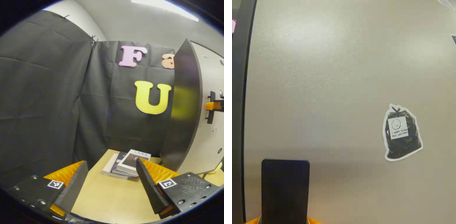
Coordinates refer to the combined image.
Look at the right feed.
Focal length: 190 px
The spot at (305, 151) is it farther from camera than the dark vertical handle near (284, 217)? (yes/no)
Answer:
yes
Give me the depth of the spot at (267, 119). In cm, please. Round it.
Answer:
About 14 cm.
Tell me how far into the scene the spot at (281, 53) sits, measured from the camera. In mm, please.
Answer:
The depth is 158 mm.
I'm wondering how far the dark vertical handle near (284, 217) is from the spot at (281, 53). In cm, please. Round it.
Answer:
Roughly 15 cm.
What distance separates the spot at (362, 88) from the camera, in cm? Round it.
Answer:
17 cm or so.
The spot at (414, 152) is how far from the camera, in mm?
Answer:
That's 171 mm.
